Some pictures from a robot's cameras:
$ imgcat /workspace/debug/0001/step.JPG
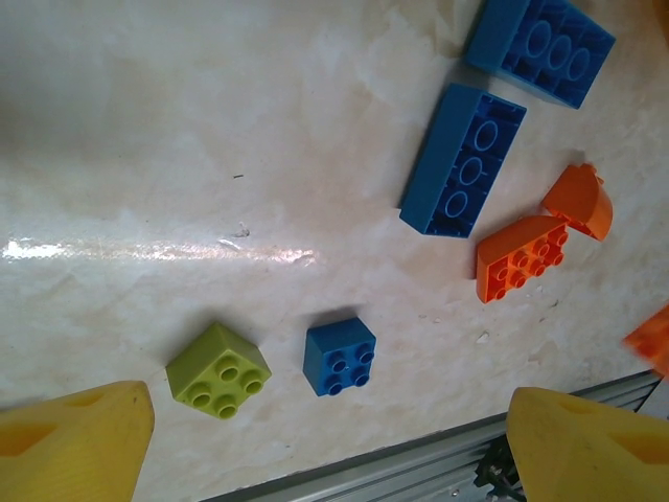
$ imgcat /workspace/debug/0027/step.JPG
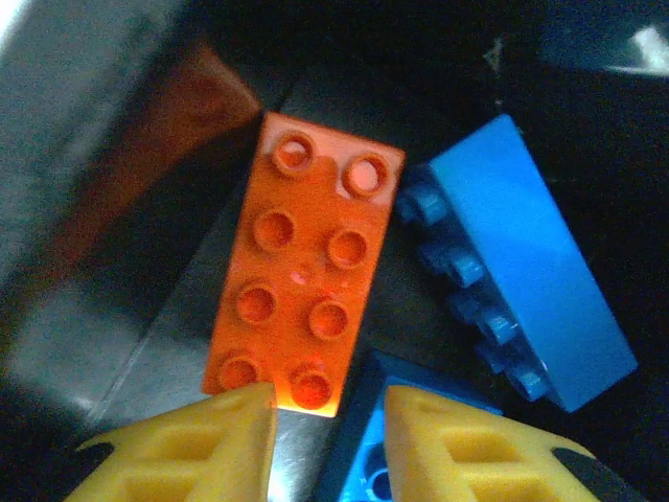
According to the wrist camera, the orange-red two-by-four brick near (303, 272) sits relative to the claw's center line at 2.7 centimeters up.
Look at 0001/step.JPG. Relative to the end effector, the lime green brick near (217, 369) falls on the left.
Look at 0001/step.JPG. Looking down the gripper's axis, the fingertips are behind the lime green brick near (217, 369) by 6.3 centimeters.
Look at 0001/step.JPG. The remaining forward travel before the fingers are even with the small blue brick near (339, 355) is 9.4 centimeters.
